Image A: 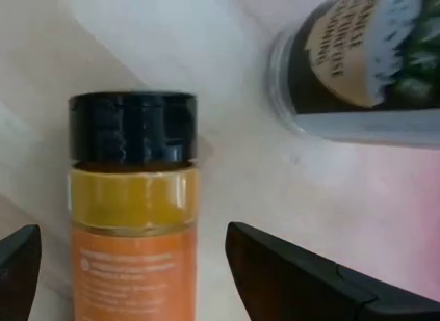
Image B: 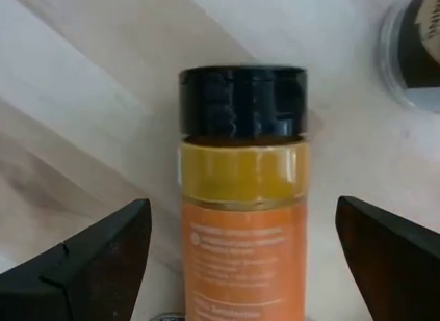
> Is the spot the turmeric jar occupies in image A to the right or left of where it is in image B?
left
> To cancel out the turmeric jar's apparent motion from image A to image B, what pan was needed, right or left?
right
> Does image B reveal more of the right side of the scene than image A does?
no
